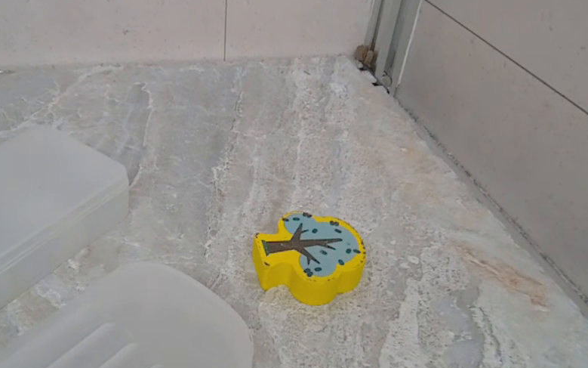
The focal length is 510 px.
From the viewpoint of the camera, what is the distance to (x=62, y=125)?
34.6 cm

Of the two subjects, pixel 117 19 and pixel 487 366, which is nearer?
pixel 487 366

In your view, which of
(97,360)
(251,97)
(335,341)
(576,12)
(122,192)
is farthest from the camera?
(251,97)

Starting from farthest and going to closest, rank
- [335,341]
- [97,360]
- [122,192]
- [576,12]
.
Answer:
1. [576,12]
2. [122,192]
3. [335,341]
4. [97,360]

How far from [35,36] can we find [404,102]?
325 mm

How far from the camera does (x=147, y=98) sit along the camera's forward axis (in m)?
0.390

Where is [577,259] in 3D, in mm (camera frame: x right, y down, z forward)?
(177, 46, 326)

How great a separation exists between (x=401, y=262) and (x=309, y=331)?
0.244ft

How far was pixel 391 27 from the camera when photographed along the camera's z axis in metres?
0.485

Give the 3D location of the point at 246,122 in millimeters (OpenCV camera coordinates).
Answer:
(-37, -41, 384)

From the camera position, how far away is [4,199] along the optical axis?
9.74 inches

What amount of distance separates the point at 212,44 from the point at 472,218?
0.288 metres

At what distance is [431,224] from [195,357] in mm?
171

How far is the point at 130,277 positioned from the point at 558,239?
0.881ft

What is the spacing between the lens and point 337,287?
0.250m

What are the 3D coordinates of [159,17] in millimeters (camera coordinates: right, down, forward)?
(-120, -134, 457)

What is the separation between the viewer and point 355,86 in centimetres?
44.8

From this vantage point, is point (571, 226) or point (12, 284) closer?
point (12, 284)

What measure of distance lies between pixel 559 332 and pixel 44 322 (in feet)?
0.821

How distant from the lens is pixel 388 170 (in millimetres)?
357

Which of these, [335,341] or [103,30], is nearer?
[335,341]

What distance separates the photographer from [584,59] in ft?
1.042

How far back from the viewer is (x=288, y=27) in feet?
1.644
